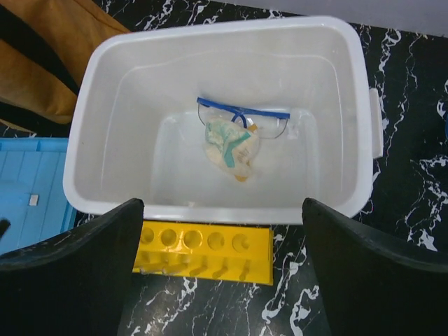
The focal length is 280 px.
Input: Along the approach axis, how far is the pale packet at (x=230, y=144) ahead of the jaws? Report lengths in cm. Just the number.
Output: 21.6
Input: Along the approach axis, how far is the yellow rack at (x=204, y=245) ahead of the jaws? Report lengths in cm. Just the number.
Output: 7.1
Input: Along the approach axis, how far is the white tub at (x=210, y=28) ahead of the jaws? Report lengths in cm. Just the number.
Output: 26.1
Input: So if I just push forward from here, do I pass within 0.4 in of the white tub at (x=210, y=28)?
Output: no
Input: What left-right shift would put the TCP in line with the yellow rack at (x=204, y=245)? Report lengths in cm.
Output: 2.7 to the left
